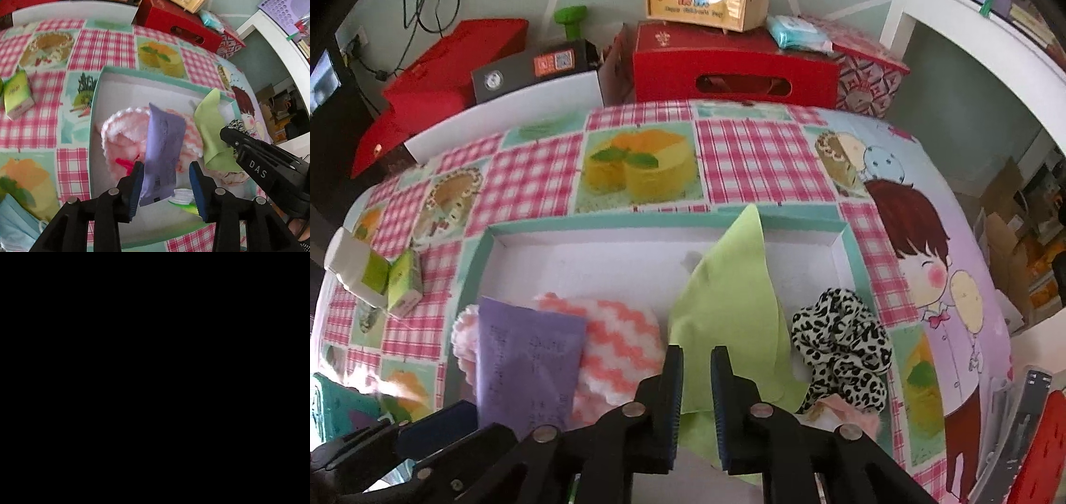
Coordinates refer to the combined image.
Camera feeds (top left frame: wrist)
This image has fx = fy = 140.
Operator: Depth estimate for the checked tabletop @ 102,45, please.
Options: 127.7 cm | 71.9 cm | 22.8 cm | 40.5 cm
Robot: 22.8 cm
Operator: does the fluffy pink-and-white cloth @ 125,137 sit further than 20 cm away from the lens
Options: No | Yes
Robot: No
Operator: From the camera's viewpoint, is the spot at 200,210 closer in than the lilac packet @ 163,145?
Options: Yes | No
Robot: Yes
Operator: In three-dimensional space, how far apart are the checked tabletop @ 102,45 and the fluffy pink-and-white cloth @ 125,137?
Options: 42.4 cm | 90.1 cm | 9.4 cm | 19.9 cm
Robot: 19.9 cm
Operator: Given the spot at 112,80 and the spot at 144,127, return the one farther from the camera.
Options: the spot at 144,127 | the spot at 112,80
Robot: the spot at 112,80
